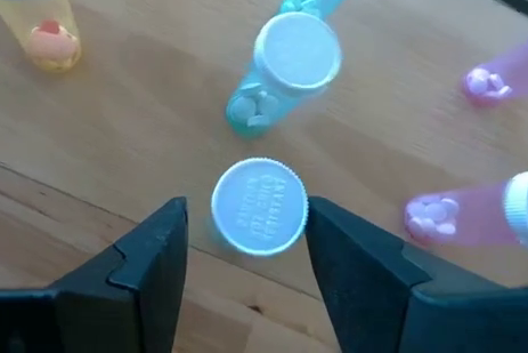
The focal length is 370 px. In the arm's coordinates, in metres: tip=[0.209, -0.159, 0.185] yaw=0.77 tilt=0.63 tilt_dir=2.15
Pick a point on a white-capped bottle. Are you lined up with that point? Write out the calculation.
White-capped bottle: pixel (260, 207)
Going straight down, the gripper lands at: (252, 210)
Offset right in the image ≈ -0.001 m
Offset up in the image ≈ 0.000 m
Image right, in the arm's axes = (cos(yaw), sin(yaw)) = (cos(0.77), sin(0.77)) = (0.718, 0.696)
Image up, in the arm's axes = (-sin(yaw), cos(yaw)) = (-0.696, 0.718)
Move = offset right × image right + offset up × image up = -0.001 × (0.718, 0.696) + 0.000 × (-0.696, 0.718) = (-0.001, -0.001) m
New position = tip + move = (0.209, -0.159) + (-0.001, -0.001) = (0.208, -0.160) m
Length of the move = √((-0.001)² + (-0.001)²) = 0.001 m
Lined up (within 0.02 m)? 0.001 < 0.02, so yes
